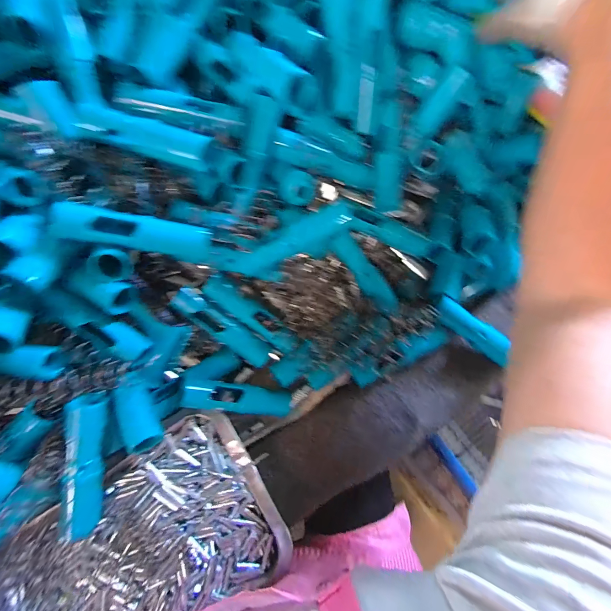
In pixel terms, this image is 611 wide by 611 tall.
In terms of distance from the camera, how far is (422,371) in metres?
0.37

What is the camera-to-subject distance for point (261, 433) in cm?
35.1

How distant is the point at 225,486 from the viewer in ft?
0.98

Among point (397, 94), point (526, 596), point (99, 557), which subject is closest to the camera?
point (526, 596)

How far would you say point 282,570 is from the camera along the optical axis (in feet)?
0.91

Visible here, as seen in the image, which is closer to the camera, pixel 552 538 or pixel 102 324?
pixel 552 538

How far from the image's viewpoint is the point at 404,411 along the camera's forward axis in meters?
0.35

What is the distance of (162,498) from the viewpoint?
29.2 cm

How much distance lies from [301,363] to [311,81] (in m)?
0.28

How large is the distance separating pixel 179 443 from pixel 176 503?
5.3cm

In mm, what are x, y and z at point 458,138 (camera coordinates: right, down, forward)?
(177, -193, 357)

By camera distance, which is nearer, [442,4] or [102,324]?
[102,324]

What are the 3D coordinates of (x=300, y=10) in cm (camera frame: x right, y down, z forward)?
(-0.5, -32.2, 33.7)

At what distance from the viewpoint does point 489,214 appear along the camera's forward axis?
0.36 m

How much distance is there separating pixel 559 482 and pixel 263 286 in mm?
296

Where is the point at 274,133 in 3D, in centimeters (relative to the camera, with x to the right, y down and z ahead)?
(-3.2, -17.6, 31.5)

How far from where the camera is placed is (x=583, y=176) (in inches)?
9.03

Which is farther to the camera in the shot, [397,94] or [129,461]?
[397,94]

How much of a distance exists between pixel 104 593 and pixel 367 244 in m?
0.45

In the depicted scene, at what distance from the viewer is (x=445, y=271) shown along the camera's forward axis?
0.37 m

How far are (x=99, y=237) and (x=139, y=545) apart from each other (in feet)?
0.92

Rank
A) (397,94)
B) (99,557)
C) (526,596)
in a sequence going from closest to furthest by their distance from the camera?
(526,596), (99,557), (397,94)

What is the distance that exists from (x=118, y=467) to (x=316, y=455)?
20.2 cm
